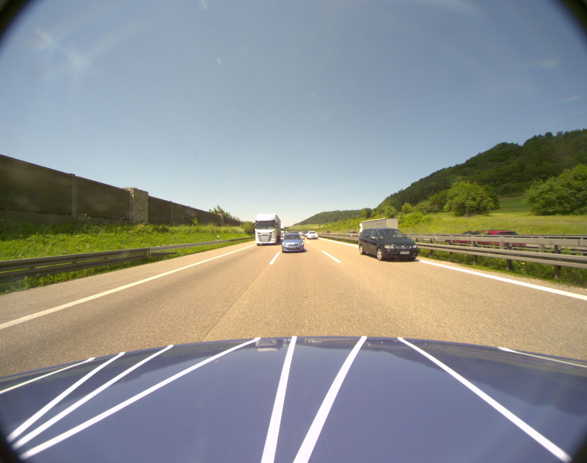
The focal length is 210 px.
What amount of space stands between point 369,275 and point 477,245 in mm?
5873

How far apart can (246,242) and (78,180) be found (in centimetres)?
2306

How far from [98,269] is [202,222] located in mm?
27986

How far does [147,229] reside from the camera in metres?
19.3

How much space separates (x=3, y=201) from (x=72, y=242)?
319 cm

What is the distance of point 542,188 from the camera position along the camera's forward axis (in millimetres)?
46694

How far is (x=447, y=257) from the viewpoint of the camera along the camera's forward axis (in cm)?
1012

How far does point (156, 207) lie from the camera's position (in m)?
23.0

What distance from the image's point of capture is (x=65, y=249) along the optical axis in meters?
10.8

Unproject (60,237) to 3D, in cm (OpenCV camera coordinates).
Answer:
(-1312, 20, 1156)

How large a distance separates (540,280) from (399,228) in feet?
117

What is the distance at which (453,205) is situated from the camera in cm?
6998

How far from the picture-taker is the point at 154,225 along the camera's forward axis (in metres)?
20.6

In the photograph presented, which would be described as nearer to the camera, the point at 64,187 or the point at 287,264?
the point at 287,264

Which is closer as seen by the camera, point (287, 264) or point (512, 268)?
point (512, 268)

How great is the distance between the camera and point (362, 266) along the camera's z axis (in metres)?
9.22

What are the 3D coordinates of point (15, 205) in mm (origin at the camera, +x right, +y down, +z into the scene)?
(-14759, -1494, 10906)

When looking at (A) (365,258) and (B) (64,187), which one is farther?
(B) (64,187)

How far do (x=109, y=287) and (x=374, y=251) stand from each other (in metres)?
11.1

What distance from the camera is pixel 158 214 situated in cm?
2341

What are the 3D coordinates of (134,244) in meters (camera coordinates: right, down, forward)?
(-12.49, 0.84, 16.07)

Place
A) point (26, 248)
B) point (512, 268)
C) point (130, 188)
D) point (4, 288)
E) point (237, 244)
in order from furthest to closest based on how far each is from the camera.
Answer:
point (237, 244), point (130, 188), point (26, 248), point (512, 268), point (4, 288)

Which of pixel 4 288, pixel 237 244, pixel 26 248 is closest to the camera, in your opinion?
pixel 4 288
